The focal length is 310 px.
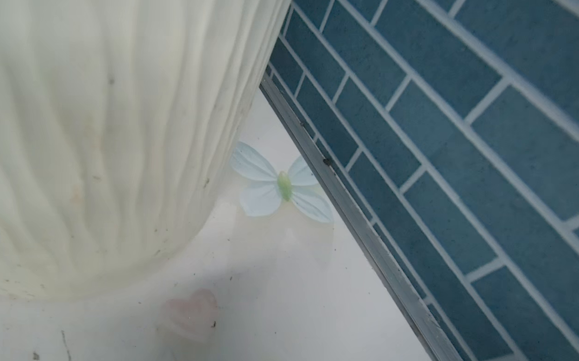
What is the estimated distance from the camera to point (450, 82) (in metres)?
0.279

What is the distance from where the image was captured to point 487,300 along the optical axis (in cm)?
27.8

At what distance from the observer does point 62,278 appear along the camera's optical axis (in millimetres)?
140

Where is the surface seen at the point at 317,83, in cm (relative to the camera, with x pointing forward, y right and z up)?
(40.6, 3.0, 10.7)

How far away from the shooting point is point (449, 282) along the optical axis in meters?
0.302

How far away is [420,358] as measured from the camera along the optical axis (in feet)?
0.769

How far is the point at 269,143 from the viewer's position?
32.0 centimetres

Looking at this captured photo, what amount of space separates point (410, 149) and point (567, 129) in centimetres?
10.7

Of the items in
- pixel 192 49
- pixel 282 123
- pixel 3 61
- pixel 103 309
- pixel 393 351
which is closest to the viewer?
pixel 3 61

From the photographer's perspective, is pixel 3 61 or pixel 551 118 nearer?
pixel 3 61

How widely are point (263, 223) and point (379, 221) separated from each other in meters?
0.153

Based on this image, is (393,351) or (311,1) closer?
(393,351)

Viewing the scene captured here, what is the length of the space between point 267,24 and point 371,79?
0.243 metres

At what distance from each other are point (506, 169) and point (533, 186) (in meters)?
0.019

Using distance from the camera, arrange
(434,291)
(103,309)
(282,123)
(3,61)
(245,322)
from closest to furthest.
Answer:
1. (3,61)
2. (103,309)
3. (245,322)
4. (434,291)
5. (282,123)

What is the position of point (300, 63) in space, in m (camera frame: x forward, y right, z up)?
(0.428, 0.010, 0.137)

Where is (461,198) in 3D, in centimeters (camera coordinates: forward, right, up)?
(28.3, 13.7, -1.7)

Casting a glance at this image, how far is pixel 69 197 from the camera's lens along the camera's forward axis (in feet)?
0.326

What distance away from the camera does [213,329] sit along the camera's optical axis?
0.190 metres

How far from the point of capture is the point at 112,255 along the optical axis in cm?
14.6

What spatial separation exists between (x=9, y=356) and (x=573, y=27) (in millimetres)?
362

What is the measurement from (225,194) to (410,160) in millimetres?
174

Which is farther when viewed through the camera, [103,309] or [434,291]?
[434,291]
